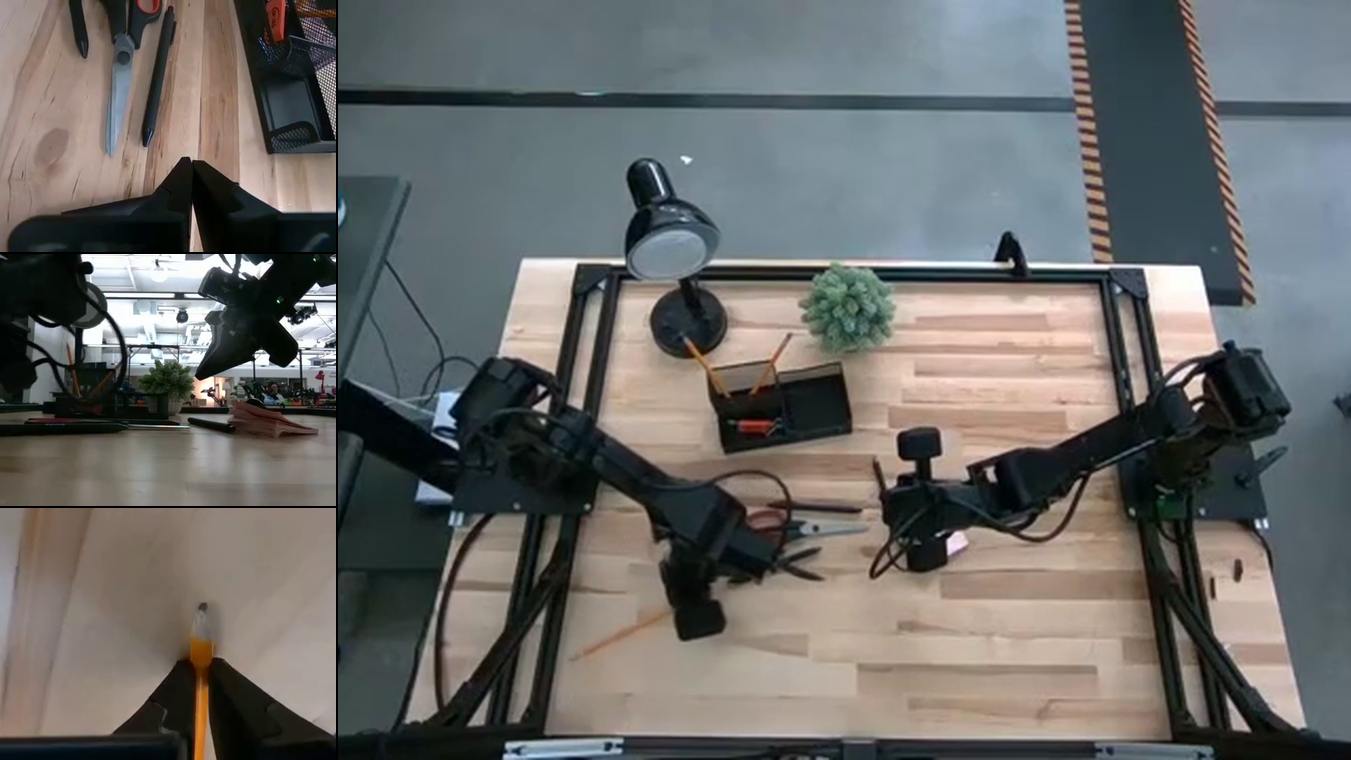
The scene depth at the thin orange pencil near 200,641 is 3.8 in.
Relative to the camera, the point at 270,635 sits at a depth of 4.2 in.
Checking the point at 253,696 against the point at 315,602, the farther from the camera turns out to be the point at 315,602.
